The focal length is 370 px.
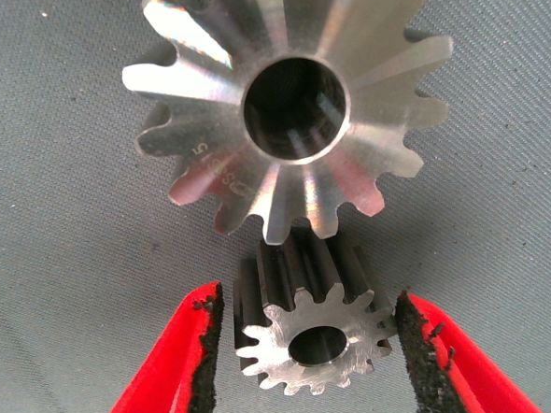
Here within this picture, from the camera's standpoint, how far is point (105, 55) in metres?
0.077

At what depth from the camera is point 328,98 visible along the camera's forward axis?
6.6cm

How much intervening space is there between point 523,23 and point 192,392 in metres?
0.106

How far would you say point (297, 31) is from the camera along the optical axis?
52 millimetres

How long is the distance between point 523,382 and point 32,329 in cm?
20.3

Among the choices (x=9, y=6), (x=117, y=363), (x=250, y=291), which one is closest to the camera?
(x=9, y=6)

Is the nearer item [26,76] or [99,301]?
[26,76]

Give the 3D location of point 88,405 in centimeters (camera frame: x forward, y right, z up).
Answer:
(13.4, -7.0, -7.5)

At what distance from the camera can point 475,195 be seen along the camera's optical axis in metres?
0.108

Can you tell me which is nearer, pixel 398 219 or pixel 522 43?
pixel 522 43

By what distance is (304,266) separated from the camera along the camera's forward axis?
0.096 metres

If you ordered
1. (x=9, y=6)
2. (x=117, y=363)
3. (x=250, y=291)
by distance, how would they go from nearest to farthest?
(x=9, y=6) → (x=250, y=291) → (x=117, y=363)

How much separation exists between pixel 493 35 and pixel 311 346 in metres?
0.089

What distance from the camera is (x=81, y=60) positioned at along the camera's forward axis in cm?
7.7

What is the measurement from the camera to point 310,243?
10.3cm

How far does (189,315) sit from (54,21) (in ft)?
0.217

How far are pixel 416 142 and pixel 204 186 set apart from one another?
2.43 inches

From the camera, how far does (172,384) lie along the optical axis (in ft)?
0.222

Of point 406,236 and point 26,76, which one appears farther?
point 406,236

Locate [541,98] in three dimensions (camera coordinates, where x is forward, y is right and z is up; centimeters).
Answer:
(9.4, 6.9, 2.8)

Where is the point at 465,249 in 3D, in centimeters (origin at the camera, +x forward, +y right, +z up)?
(11.9, 6.2, -1.4)

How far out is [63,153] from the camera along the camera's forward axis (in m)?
0.086

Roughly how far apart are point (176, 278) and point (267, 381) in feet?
0.129
